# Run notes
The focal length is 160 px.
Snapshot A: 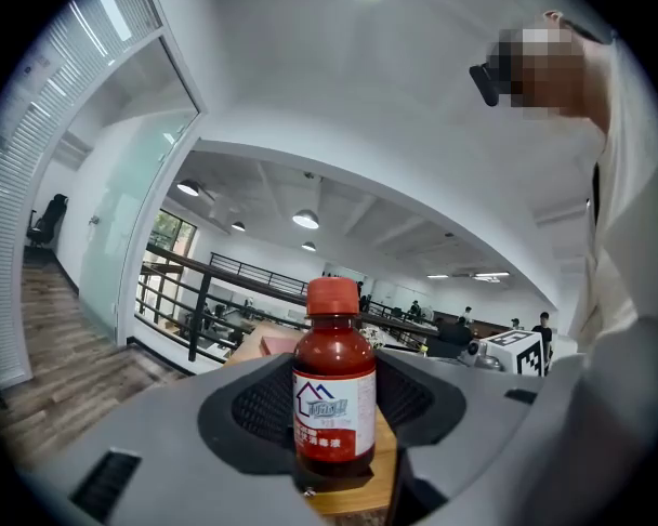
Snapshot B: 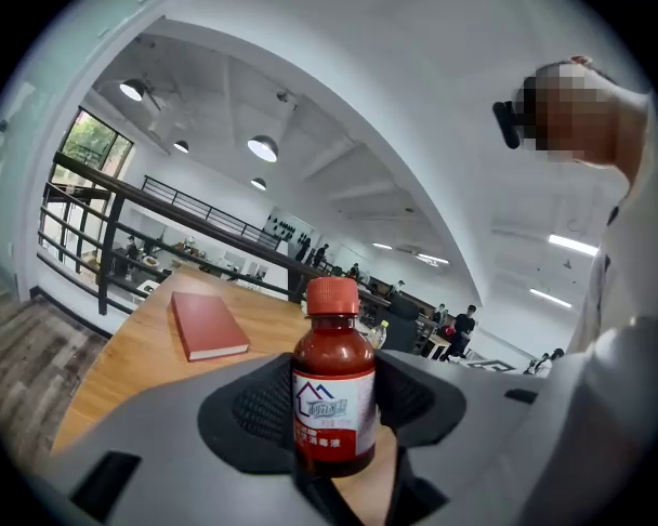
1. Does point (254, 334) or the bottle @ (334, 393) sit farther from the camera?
point (254, 334)
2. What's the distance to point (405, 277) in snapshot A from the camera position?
6.97 meters
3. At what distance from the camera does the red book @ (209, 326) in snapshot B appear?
0.37 meters
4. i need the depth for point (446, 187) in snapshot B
1.55 meters
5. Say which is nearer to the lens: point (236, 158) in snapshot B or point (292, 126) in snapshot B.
point (292, 126) in snapshot B
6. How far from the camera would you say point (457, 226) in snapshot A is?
1.52 meters
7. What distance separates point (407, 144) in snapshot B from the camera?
1.19 meters
